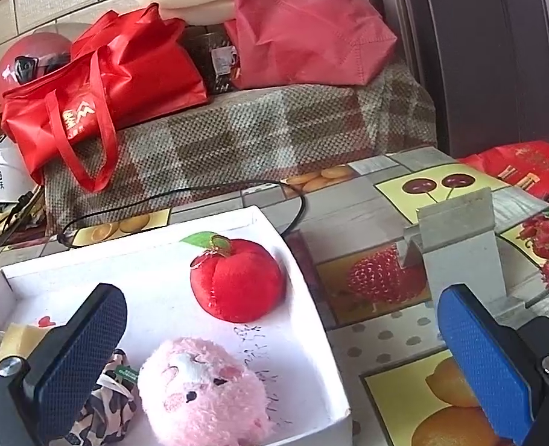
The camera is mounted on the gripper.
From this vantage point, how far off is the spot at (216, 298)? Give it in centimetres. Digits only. 24.6
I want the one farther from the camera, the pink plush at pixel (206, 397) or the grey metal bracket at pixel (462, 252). grey metal bracket
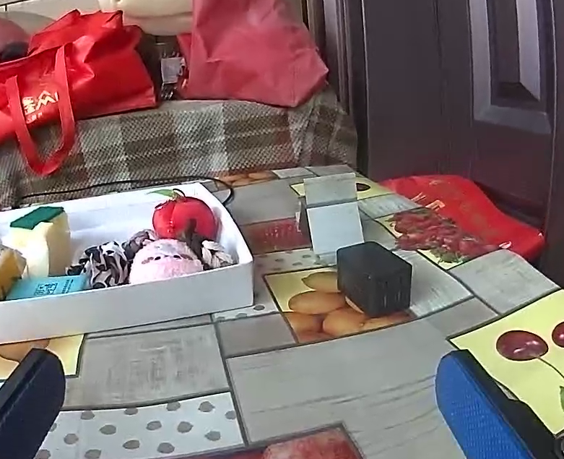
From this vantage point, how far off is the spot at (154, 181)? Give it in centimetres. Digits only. 81.6
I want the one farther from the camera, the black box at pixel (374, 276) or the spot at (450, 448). black box at pixel (374, 276)
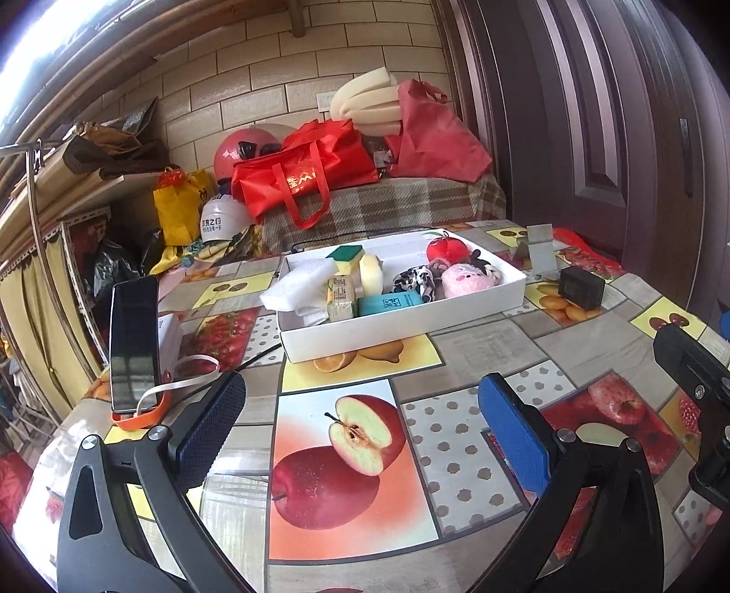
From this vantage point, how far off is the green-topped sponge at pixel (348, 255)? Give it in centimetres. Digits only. 40.3
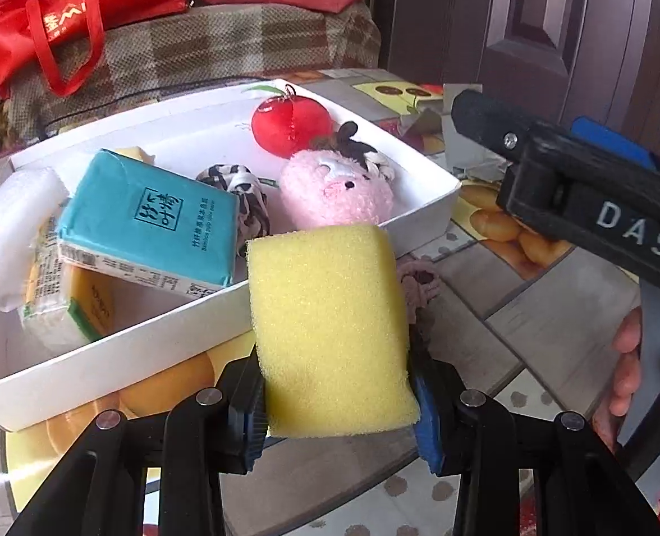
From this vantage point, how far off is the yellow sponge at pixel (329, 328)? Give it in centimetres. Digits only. 8.8
